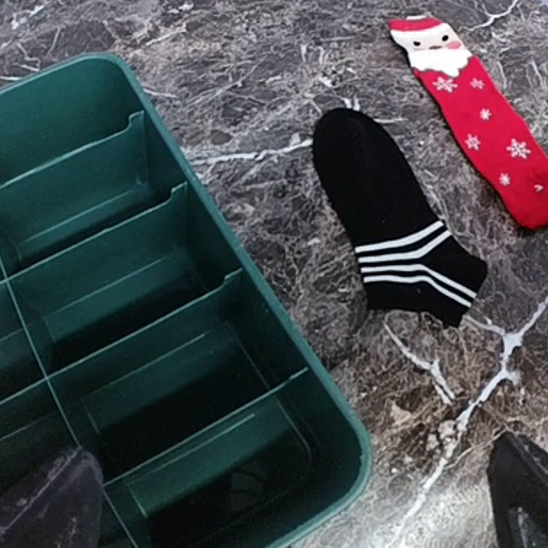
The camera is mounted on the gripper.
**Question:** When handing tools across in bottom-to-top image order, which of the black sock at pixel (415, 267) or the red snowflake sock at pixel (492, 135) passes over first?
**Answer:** The black sock.

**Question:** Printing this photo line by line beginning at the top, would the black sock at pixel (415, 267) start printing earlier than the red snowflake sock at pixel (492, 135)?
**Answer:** No.

